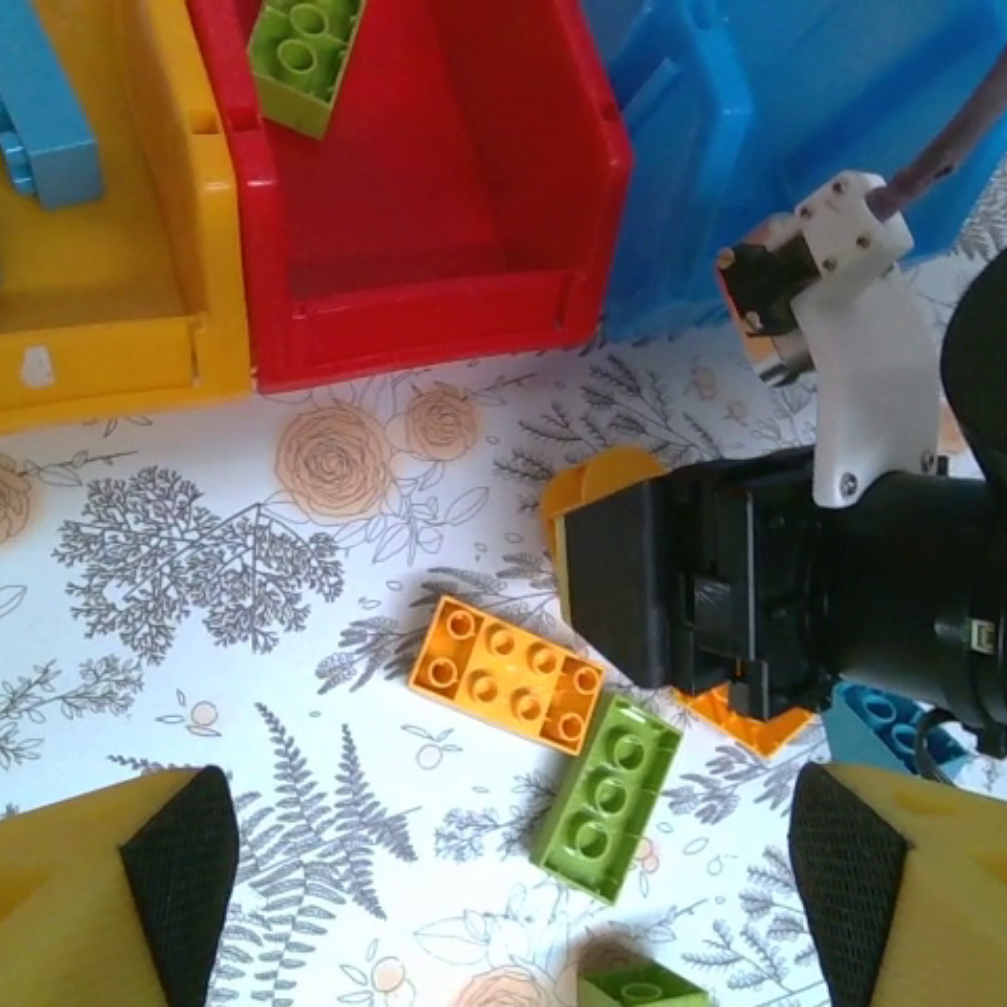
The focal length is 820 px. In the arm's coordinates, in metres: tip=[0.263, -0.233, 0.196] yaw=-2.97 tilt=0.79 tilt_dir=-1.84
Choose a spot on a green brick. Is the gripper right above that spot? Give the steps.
Green brick: pixel (609, 787)
Going straight down, the gripper lands at: (287, 745)
Error right in the picture ~ 0.110 m
Error up in the picture ~ -0.016 m
Picture right, in the arm's axes = (cos(yaw), sin(yaw)) = (cos(-2.97), sin(-2.97)) = (-0.985, -0.171)
Picture up, in the arm's axes = (-sin(yaw), cos(yaw)) = (0.171, -0.985)
Move = error right * picture right + error up * picture up = 0.110 * (-0.985, -0.171) + (-0.016) * (0.171, -0.985) = (-0.111, -0.003) m
Goal = tip + move = (0.263, -0.233) + (-0.111, -0.003) = (0.152, -0.236) m
Length of the move = sqrt((-0.111)**2 + (-0.003)**2) = 0.111 m
Lined up (within 0.02 m)? 0.111 >= 0.02, so no
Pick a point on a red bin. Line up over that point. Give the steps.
Red bin: pixel (431, 252)
Going straight down, the gripper lands at: (287, 745)
Error right in the picture ~ 0.042 m
Error up in the picture ~ 0.176 m
Picture right, in the arm's axes = (cos(yaw), sin(yaw)) = (cos(-2.97), sin(-2.97)) = (-0.985, -0.171)
Picture up, in the arm's axes = (-sin(yaw), cos(yaw)) = (0.171, -0.985)
Move = error right * picture right + error up * picture up = 0.042 * (-0.985, -0.171) + 0.176 * (0.171, -0.985) = (-0.011, -0.181) m
Goal = tip + move = (0.263, -0.233) + (-0.011, -0.181) = (0.252, -0.414) m
Length of the move = sqrt((-0.011)**2 + (-0.181)**2) = 0.181 m
Lined up before the move (within 0.02 m)? 0.181 >= 0.02, so no
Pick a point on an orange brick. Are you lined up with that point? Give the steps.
Orange brick: pixel (510, 672)
Going straight down, the gripper lands at: (287, 745)
Error right in the picture ~ 0.068 m
Error up in the picture ~ 0.023 m
Picture right, in the arm's axes = (cos(yaw), sin(yaw)) = (cos(-2.97), sin(-2.97)) = (-0.985, -0.171)
Picture up, in the arm's axes = (-sin(yaw), cos(yaw)) = (0.171, -0.985)
Move = error right * picture right + error up * picture up = 0.068 * (-0.985, -0.171) + 0.023 * (0.171, -0.985) = (-0.063, -0.034) m
Goal = tip + move = (0.263, -0.233) + (-0.063, -0.034) = (0.200, -0.267) m
Length of the move = sqrt((-0.063)**2 + (-0.034)**2) = 0.072 m
Lined up (within 0.02 m)? 0.072 >= 0.02, so no
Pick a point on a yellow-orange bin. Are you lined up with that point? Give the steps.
Yellow-orange bin: pixel (32, 357)
Going straight down, the gripper lands at: (287, 745)
Error right in the picture ~ -0.077 m
Error up in the picture ~ 0.101 m
Picture right, in the arm's axes = (cos(yaw), sin(yaw)) = (cos(-2.97), sin(-2.97)) = (-0.985, -0.171)
Picture up, in the arm's axes = (-sin(yaw), cos(yaw)) = (0.171, -0.985)
Move = error right * picture right + error up * picture up = -0.077 * (-0.985, -0.171) + 0.101 * (0.171, -0.985) = (0.093, -0.086) m
Goal = tip + move = (0.263, -0.233) + (0.093, -0.086) = (0.356, -0.319) m
Length of the move = sqrt(0.093**2 + (-0.086)**2) = 0.127 m
Lined up (within 0.02 m)? 0.127 >= 0.02, so no
